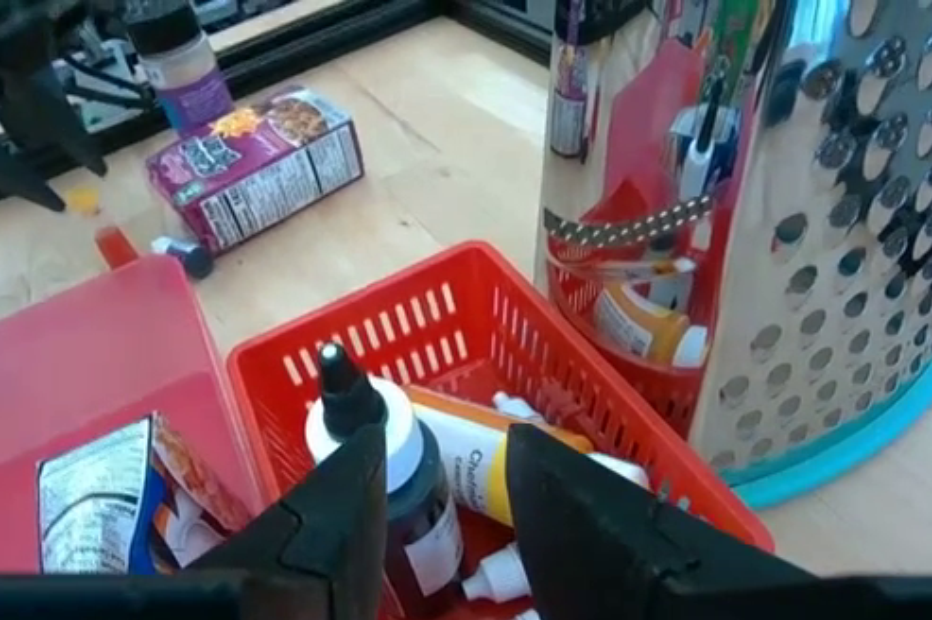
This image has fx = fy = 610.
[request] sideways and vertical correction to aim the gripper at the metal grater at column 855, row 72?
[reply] 0.08 meters right and 0.06 meters up in the tool frame.
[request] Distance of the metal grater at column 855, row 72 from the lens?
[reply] That's 0.11 meters.
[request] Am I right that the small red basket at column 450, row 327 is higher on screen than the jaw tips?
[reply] Yes.
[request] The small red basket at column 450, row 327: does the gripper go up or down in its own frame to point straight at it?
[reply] In the tool frame, the vertical direction toward the small red basket at column 450, row 327 is down.
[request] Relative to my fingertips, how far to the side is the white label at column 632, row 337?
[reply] Best guess: 0.06 meters right.
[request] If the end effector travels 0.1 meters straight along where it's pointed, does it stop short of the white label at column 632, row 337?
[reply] No.
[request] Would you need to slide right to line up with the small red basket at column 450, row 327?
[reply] Yes.
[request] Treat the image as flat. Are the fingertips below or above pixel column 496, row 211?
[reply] The fingertips appear below pixel column 496, row 211 in the image.
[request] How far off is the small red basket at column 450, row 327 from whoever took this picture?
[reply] Its depth is about 0.25 meters.
